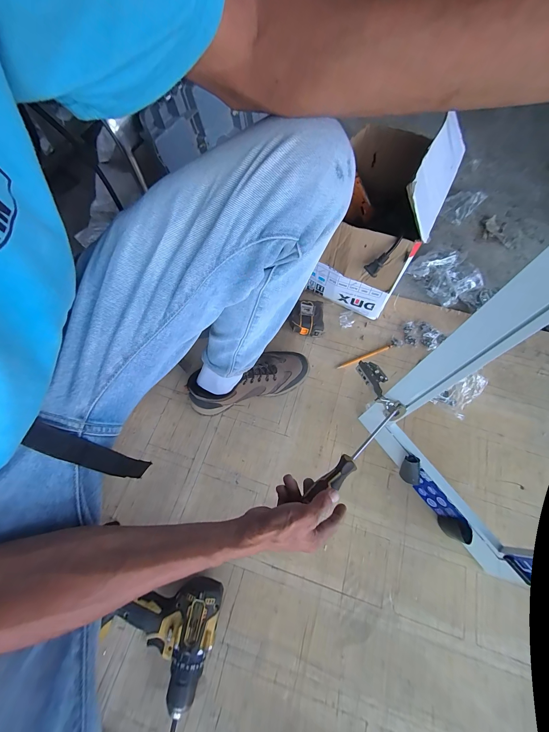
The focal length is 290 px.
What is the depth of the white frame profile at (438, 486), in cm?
51.5
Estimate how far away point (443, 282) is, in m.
0.71
